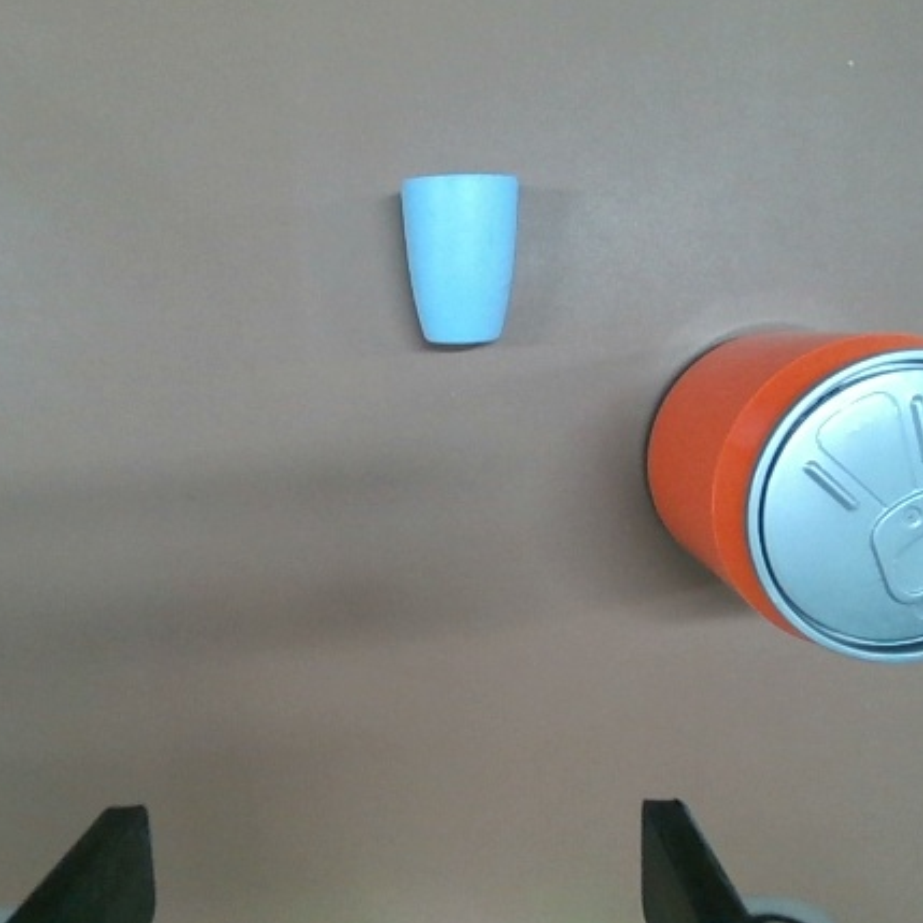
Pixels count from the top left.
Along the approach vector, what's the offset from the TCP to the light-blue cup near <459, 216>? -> Around 38.4 cm
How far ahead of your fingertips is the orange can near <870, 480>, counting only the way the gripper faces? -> Around 26.6 cm
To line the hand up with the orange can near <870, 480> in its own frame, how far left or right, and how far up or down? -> Right: 22.7 cm; up: 4.5 cm
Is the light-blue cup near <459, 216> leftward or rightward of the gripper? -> Right
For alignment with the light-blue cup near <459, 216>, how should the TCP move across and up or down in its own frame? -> Right: 1.9 cm; up: 20.2 cm
